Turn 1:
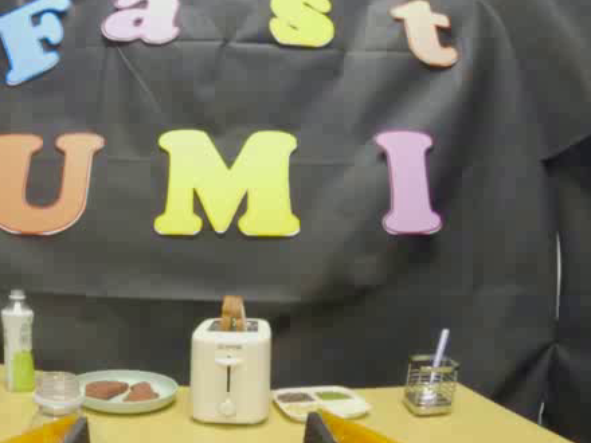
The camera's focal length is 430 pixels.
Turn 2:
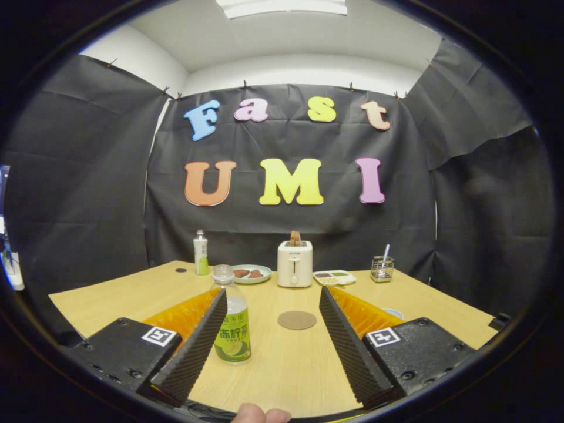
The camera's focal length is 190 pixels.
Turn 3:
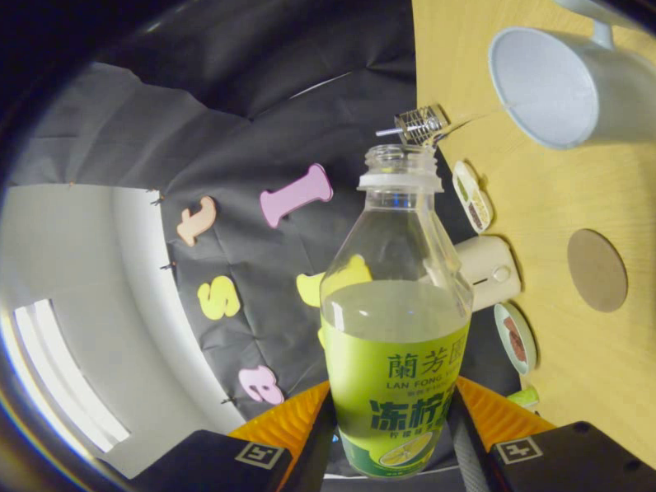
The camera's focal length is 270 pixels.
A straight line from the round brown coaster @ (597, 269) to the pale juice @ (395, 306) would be 27.2cm long.
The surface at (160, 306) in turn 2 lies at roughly 34.5cm from the camera.
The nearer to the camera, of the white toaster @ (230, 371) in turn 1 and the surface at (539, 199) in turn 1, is the white toaster @ (230, 371) in turn 1.
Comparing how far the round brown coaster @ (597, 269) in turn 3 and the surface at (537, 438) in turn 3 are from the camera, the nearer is the surface at (537, 438) in turn 3.
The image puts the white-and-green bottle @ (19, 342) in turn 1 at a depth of 60.7cm.
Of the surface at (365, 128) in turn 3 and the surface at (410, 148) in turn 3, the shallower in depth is the surface at (410, 148) in turn 3.
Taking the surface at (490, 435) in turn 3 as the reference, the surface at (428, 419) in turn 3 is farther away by 2.5cm.
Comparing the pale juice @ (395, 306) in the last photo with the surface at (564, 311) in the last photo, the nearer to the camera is the pale juice @ (395, 306) in the last photo.
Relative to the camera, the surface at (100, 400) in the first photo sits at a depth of 56.0cm.
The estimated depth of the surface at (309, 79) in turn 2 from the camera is 105.8cm.
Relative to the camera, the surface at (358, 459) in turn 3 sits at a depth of 9.3cm.
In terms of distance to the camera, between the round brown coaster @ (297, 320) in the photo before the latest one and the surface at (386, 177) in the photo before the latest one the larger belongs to the surface at (386, 177) in the photo before the latest one.
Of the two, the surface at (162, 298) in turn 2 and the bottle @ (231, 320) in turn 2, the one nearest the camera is the bottle @ (231, 320) in turn 2.
